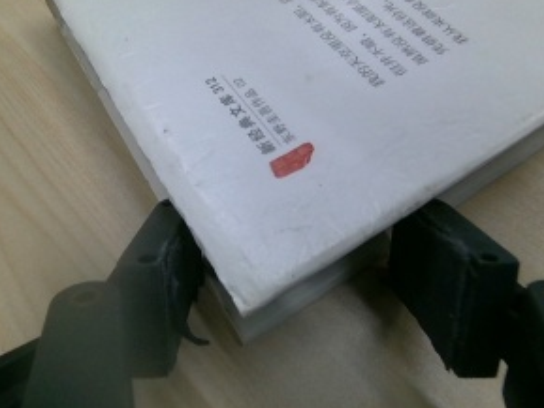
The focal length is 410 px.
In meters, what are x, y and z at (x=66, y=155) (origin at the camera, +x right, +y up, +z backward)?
(-0.067, 0.016, -0.131)

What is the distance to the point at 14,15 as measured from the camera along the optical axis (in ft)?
0.540

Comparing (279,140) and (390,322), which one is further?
(390,322)

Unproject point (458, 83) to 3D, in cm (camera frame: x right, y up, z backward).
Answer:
(4.0, 2.6, -8.7)

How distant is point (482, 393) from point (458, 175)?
55 millimetres

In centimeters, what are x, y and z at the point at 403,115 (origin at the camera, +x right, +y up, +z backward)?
(2.7, 1.8, -8.4)

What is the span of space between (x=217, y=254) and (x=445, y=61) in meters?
0.065

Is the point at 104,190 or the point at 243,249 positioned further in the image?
the point at 104,190

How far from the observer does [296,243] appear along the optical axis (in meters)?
0.072

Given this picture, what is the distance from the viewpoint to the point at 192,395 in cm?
9.6

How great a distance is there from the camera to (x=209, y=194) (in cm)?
7.8

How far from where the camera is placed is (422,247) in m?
0.079

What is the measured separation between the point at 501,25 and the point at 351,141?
49mm

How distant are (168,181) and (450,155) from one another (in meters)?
0.055

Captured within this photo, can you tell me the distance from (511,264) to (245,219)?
44 millimetres

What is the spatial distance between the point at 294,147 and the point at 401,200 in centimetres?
2.3

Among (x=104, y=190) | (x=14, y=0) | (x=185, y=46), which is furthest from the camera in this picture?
(x=14, y=0)

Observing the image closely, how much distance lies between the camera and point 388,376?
0.324 feet

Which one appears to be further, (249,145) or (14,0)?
(14,0)

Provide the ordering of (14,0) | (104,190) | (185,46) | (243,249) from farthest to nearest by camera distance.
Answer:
(14,0)
(104,190)
(185,46)
(243,249)

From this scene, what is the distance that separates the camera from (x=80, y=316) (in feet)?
0.196

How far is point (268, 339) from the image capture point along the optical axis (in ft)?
0.339

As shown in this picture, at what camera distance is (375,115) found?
8.4 cm
